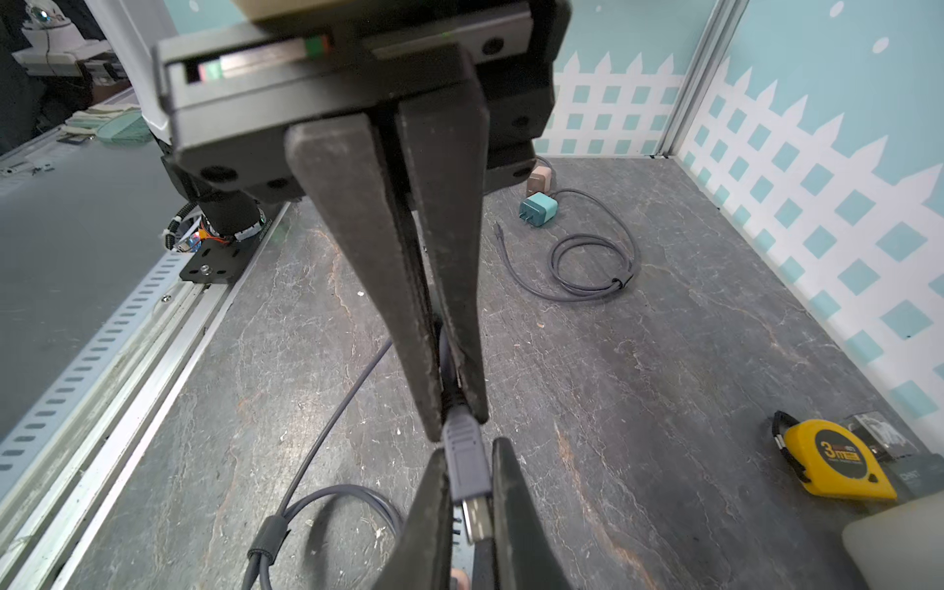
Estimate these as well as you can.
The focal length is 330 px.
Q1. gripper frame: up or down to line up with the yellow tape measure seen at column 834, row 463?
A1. down

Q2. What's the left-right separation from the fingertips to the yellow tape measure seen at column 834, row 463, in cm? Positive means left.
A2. -29.5

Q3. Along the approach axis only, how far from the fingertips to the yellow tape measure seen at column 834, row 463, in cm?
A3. 11.8

